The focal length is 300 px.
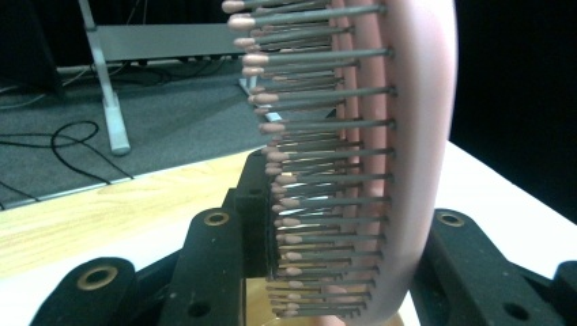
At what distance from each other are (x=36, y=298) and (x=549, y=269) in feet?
1.516

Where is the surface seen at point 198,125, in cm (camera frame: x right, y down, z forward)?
(-45.3, -19.0, 147.8)

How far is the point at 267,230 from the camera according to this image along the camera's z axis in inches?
3.22

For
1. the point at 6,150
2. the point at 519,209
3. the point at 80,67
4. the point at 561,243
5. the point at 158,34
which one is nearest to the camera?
the point at 561,243

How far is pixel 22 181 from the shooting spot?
106.7 cm

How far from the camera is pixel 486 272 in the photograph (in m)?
0.058

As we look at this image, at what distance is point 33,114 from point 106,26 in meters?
0.545

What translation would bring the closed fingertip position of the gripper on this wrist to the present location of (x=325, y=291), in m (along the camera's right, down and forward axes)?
(0.001, 0.028, -0.031)

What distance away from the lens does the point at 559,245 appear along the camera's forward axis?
1.087ft

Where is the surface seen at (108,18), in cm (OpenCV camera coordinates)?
(-85.6, -69.0, 139.0)

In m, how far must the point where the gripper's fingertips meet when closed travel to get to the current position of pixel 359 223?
0.046

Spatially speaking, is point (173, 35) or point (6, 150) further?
point (173, 35)

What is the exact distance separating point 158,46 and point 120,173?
659mm

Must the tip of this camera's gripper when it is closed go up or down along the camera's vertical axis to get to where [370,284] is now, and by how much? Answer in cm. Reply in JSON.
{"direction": "down", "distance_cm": 2.3}

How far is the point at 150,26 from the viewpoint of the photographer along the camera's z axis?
1354 millimetres

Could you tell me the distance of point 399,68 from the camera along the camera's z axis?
0.052m

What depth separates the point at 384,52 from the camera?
0.169ft

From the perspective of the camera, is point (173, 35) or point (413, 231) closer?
point (413, 231)

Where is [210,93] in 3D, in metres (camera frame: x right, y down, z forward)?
(-0.462, -0.416, 1.740)

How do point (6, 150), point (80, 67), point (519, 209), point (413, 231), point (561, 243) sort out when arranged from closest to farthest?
point (413, 231)
point (561, 243)
point (519, 209)
point (6, 150)
point (80, 67)

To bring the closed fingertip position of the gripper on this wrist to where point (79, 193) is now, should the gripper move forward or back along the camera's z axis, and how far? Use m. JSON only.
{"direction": "forward", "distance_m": 0.202}

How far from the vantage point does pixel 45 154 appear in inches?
46.64

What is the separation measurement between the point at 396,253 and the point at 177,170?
33.7 centimetres

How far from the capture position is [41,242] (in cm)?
26.6

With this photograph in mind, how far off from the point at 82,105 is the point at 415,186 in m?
1.776

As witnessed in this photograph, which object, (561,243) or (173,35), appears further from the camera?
(173,35)

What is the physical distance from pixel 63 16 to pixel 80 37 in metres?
0.140
